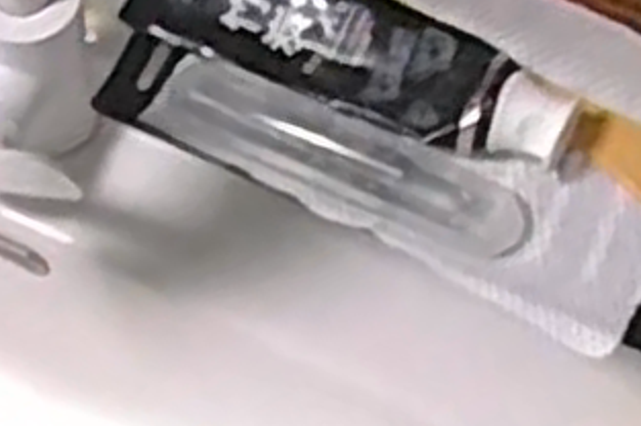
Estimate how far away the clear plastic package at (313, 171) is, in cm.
54.0
